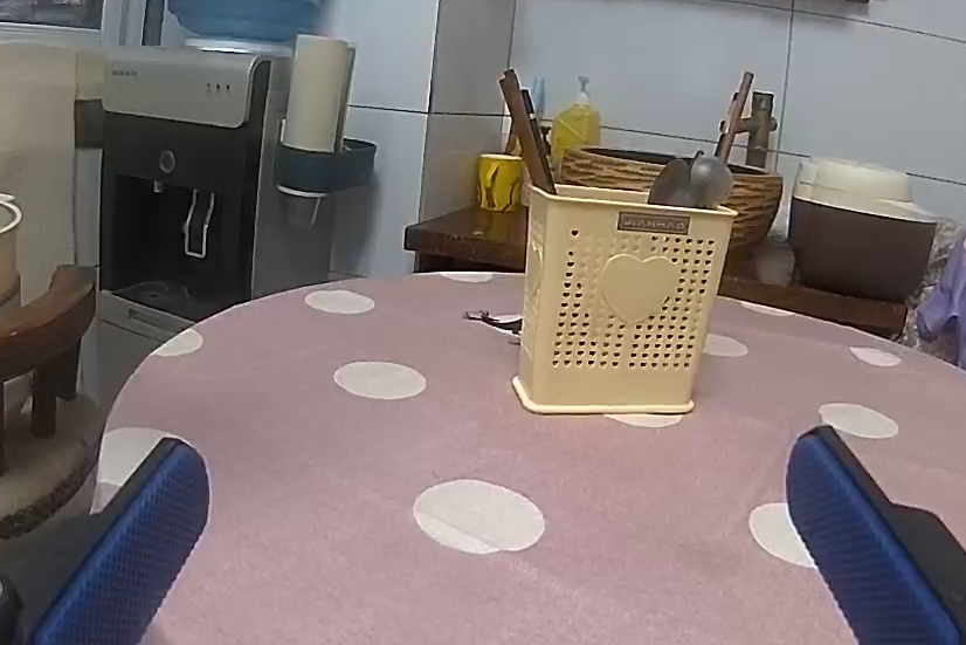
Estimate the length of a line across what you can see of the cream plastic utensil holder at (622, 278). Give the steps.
True span ≈ 13.6 cm
Edge pixels: (524, 297), (710, 310)
Apparent span = √((710 - 524)² + (310 - 297)²) = 186 px
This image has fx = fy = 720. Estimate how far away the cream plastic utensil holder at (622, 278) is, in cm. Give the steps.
Depth = focal length × true span / apparent span = 720 × 13.6 / 186 = 52.6 cm
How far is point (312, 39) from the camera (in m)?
0.976
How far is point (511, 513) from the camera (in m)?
0.363
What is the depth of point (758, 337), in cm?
71.6
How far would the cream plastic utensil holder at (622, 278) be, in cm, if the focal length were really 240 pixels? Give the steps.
Depth = focal length × true span / apparent span = 240 × 13.6 / 186 = 17.5 cm
